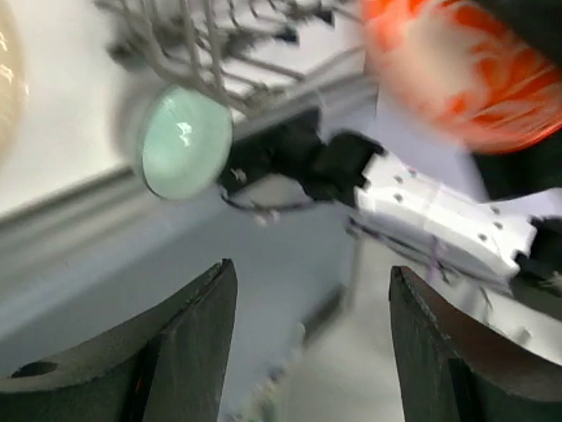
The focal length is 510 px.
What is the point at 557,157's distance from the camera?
9.52 inches

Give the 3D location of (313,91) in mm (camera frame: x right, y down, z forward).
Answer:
(47, -168, 717)

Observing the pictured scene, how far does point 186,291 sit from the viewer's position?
12.1cm

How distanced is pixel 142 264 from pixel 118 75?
20.2cm

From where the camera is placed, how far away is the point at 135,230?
0.531 metres

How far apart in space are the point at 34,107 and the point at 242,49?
0.560 ft

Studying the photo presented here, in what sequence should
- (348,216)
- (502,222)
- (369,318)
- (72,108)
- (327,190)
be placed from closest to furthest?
(72,108), (502,222), (327,190), (348,216), (369,318)

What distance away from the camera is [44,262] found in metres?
0.457

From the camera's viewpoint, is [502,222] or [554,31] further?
[502,222]

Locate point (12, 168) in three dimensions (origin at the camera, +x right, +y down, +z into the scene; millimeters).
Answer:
(-203, -32, 405)

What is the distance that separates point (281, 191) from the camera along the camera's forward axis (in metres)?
0.719

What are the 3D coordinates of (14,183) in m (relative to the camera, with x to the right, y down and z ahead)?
(-0.204, -0.021, 0.411)

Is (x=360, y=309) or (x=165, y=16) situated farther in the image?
(x=360, y=309)

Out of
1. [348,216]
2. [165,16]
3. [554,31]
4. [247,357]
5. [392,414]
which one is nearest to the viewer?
[554,31]

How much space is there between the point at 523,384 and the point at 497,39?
0.184m

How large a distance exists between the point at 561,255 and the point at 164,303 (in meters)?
0.484

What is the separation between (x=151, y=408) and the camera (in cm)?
8.4

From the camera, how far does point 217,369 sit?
0.418 feet

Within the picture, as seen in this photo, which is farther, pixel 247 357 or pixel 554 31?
pixel 247 357

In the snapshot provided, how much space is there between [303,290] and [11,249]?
56.4 cm

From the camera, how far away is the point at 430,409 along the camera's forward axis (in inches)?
3.49

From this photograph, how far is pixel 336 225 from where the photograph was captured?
939 millimetres

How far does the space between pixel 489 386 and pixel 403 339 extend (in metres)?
0.063
